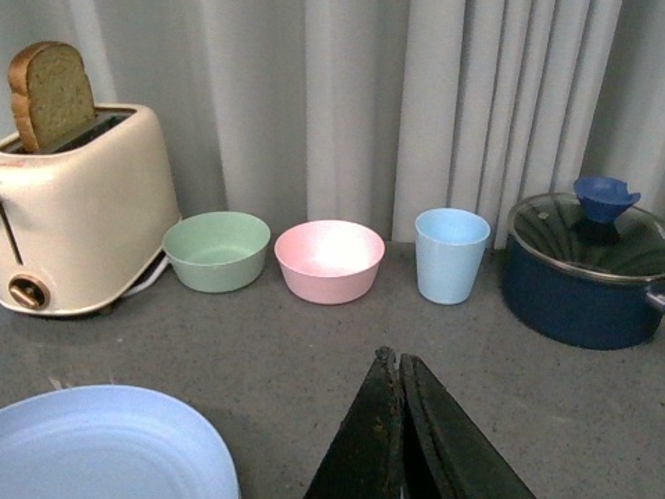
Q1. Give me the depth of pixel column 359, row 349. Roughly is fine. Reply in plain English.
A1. The camera is 52 cm from pixel column 359, row 349.

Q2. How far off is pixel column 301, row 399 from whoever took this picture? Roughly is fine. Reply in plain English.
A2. It's about 47 cm away.

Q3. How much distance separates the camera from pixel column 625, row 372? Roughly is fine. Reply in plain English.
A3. Maybe 49 cm.

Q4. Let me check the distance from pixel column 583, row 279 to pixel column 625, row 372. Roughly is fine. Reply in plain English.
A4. The distance is about 9 cm.

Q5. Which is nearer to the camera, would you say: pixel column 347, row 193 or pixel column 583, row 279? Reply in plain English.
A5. Pretty sure it's pixel column 583, row 279.

